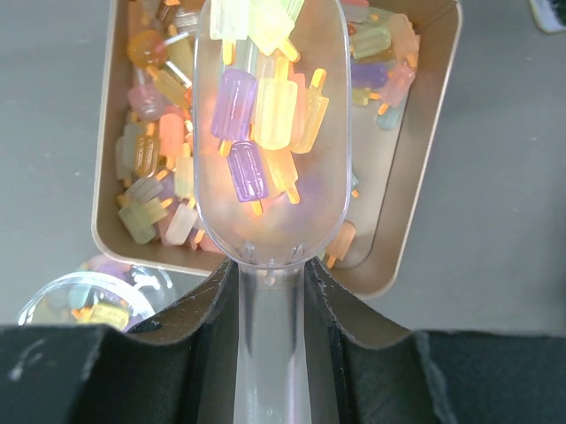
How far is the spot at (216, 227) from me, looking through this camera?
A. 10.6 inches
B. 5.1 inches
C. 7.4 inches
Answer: B
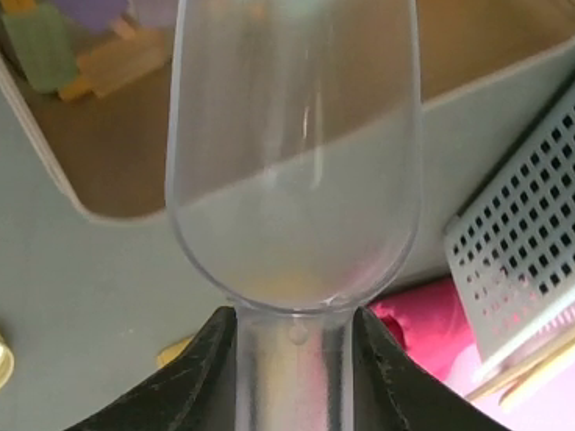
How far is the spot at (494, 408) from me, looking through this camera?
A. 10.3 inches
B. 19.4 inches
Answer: B
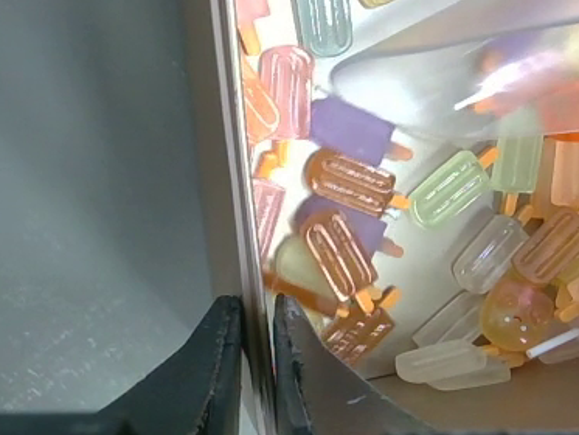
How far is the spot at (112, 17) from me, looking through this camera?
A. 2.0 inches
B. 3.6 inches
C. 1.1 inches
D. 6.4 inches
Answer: D
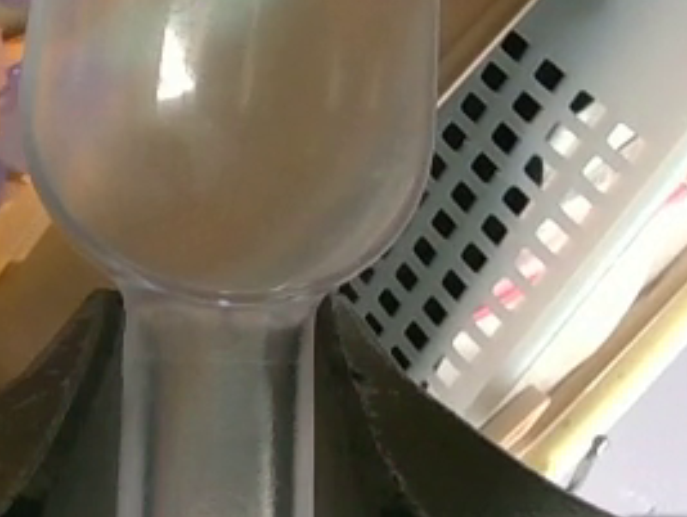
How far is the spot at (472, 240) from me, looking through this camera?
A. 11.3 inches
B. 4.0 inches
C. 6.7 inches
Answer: A
